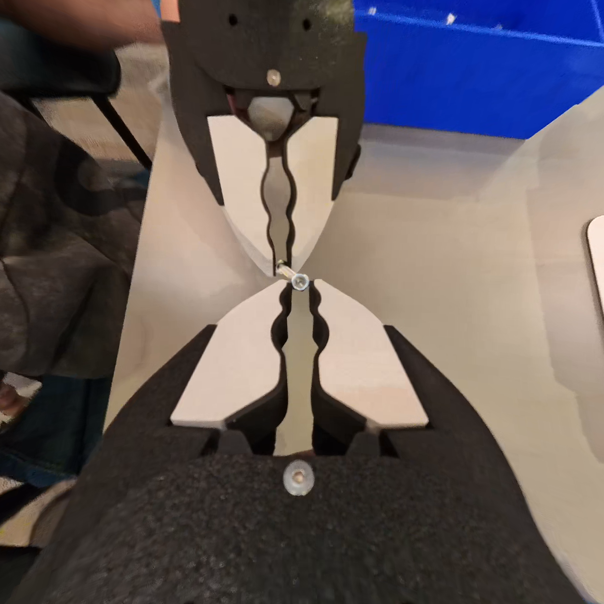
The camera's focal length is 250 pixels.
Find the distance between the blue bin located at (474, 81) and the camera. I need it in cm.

24.2

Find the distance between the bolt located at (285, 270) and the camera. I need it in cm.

16.8

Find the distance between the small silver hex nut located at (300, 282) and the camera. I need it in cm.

14.6

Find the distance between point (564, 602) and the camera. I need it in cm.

3.9

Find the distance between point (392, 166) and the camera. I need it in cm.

29.1

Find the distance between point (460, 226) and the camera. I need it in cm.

28.1

